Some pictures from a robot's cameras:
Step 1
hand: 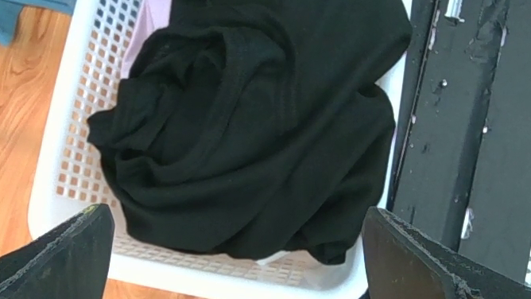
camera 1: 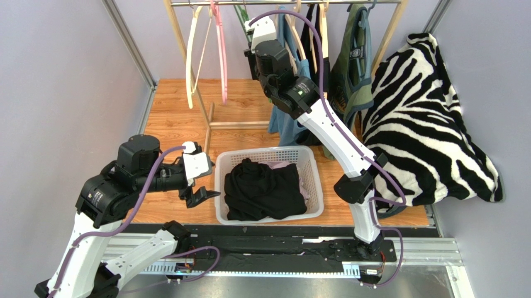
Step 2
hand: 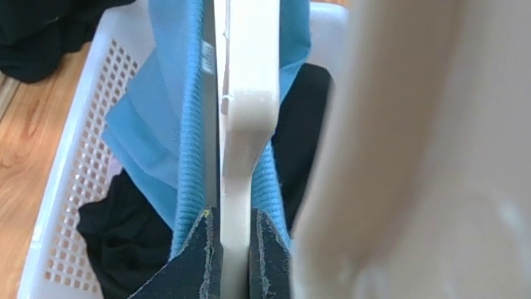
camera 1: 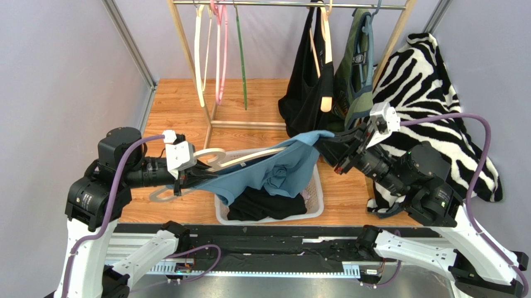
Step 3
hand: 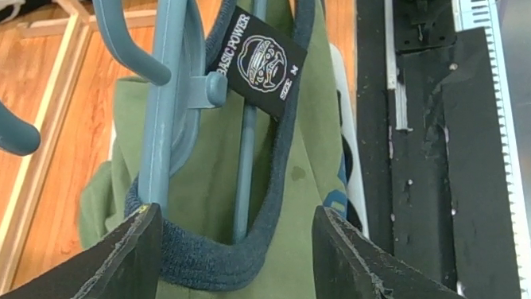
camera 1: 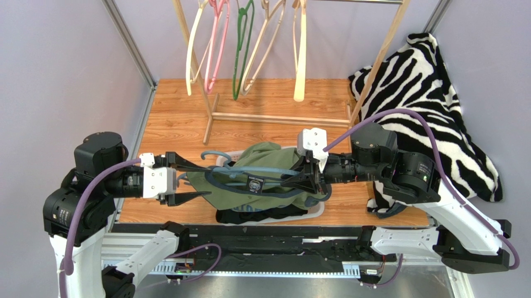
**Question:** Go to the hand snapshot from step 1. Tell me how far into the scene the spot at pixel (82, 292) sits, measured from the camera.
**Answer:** Approximately 11.8 cm.

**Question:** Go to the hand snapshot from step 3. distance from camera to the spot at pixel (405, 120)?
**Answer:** The depth is 60.3 cm.

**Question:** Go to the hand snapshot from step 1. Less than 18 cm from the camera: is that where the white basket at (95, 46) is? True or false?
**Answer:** false

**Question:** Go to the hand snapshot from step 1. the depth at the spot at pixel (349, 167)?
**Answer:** Depth: 34.7 cm.

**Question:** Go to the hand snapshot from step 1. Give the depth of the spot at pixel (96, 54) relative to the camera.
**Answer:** 44.0 cm or so.

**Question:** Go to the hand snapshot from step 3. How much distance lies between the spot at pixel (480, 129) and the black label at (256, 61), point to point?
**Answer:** About 41.5 cm.

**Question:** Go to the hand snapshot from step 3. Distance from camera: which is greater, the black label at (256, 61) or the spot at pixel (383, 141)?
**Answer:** The spot at pixel (383, 141), I'd say.

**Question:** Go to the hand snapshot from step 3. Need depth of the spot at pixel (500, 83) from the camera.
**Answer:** The camera is 59.0 cm from the spot at pixel (500, 83).

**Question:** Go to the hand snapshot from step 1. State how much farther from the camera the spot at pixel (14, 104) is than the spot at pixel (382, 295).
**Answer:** 40.6 cm behind.

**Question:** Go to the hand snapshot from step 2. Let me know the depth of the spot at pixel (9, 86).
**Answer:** Depth: 61.4 cm.

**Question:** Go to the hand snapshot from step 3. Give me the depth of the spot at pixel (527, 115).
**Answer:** Around 56.5 cm.

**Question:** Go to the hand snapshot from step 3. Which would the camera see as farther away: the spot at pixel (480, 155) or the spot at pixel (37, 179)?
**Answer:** The spot at pixel (37, 179).

